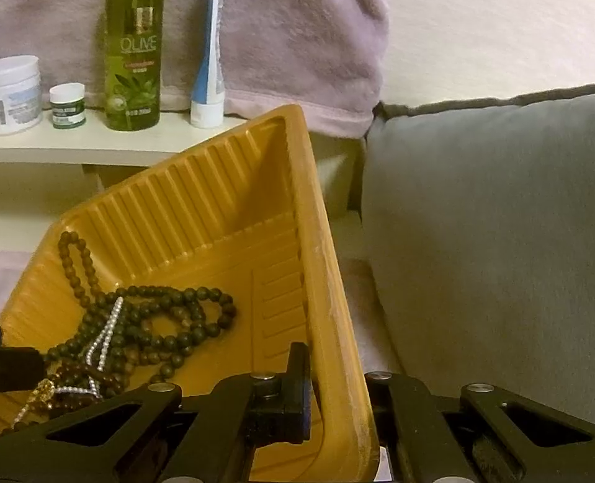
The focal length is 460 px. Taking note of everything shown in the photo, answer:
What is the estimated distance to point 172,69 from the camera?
36.2cm

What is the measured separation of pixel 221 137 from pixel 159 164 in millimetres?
50

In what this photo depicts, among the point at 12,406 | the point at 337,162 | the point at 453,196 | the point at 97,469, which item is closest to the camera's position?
the point at 97,469

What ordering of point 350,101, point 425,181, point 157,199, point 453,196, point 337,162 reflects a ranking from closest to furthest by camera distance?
1. point 453,196
2. point 425,181
3. point 157,199
4. point 350,101
5. point 337,162

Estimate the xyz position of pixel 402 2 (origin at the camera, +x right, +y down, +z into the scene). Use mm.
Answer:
(96, -223, 382)

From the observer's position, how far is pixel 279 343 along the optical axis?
21.5cm

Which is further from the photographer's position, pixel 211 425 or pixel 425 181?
pixel 425 181

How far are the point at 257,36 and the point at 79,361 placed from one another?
280 millimetres

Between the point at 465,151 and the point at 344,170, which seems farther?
the point at 344,170

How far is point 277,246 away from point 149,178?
0.343 feet

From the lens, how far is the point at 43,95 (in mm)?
362

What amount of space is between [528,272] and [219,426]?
0.185m

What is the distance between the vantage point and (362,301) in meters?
0.350

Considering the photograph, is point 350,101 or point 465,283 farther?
point 350,101

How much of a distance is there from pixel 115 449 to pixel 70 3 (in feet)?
1.273

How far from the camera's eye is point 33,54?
0.341 metres

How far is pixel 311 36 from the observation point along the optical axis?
1.165 feet

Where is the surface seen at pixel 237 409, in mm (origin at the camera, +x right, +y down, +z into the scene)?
(-11, 30, 78)

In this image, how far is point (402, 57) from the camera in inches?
16.32

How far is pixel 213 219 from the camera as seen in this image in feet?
1.056

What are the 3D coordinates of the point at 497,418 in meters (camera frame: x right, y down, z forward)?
(0.033, 0.030, 0.069)

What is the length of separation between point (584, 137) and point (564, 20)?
29.5 cm

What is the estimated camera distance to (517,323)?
0.206 m
